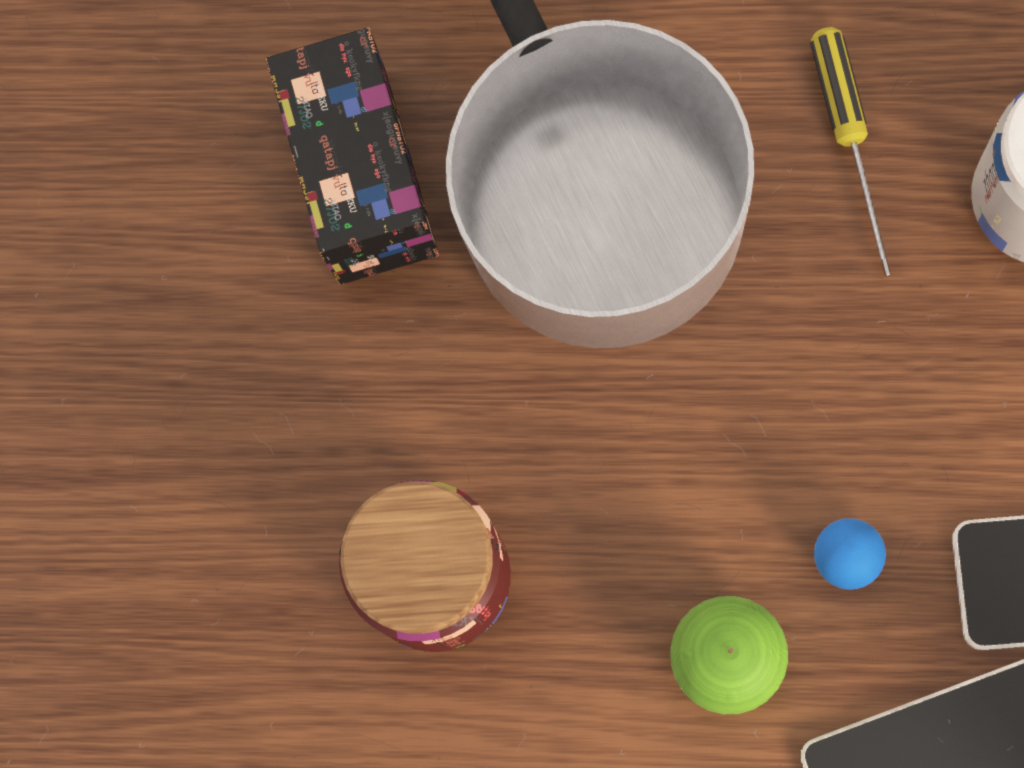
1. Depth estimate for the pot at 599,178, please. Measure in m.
1.29
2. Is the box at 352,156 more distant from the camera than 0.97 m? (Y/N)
Y
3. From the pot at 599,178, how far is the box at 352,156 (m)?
0.16
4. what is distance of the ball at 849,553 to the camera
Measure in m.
1.21
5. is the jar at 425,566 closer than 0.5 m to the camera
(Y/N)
N
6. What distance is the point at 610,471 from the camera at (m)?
1.26
